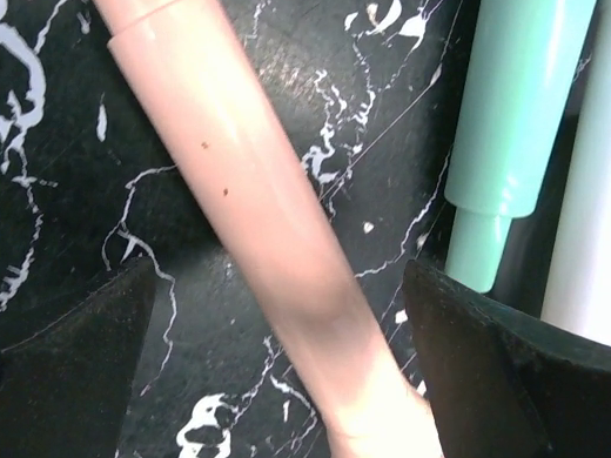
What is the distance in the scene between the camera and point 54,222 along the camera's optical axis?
141 mm

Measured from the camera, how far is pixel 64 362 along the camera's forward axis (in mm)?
88

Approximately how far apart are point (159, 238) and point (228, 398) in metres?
0.077

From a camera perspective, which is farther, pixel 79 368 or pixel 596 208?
pixel 596 208

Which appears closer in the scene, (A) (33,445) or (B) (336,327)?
(A) (33,445)

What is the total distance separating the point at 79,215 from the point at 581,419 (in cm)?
13.8

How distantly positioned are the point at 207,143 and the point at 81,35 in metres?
0.050

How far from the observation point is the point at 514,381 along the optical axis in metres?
0.083

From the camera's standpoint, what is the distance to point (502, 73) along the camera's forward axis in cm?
14.7

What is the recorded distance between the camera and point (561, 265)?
6.80 inches

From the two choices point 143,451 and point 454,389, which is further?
point 143,451

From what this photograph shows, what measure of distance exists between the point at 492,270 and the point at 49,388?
0.502ft

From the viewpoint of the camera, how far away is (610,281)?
165 mm

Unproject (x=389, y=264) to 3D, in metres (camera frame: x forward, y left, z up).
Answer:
(0.192, -0.034, -0.015)

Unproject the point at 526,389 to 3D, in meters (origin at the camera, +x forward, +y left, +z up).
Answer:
(0.079, -0.037, -0.027)

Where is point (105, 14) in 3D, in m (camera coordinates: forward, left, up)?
(0.107, 0.049, 0.052)

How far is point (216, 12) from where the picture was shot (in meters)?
0.111

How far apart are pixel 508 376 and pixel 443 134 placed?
0.372 ft

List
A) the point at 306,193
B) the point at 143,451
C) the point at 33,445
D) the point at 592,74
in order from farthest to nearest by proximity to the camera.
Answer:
the point at 143,451 → the point at 592,74 → the point at 306,193 → the point at 33,445

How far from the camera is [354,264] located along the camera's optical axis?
0.186 metres

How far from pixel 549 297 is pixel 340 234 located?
83mm

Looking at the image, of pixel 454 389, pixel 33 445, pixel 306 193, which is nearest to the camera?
pixel 33 445

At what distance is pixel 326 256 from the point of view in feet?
0.467
